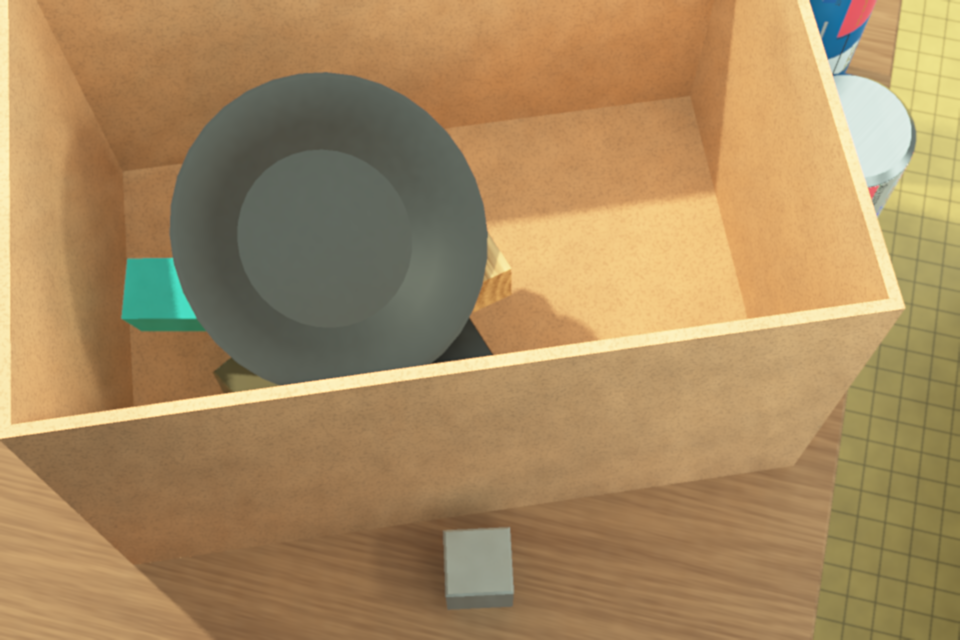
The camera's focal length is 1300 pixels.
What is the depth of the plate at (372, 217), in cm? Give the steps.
Actual size ≈ 15.9 cm
Opposite edges: (171, 247), (482, 202)
Apparent size = sqrt((482 - 171)^2 + (247 - 202)^2) = 314 px
Distance = focal length * actual size / apparent size = 1300 * 15.9 / 314 = 65.8 cm
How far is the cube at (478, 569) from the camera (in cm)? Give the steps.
Actual size ≈ 4.2 cm
Opposite edges: (476, 529), (480, 607)
Apparent size = sqrt((480 - 476)^2 + (607 - 529)^2) = 78 px
Distance = focal length * actual size / apparent size = 1300 * 4.2 / 78 = 70.0 cm
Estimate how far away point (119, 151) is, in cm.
80.8
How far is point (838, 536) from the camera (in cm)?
146.5
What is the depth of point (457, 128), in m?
0.841
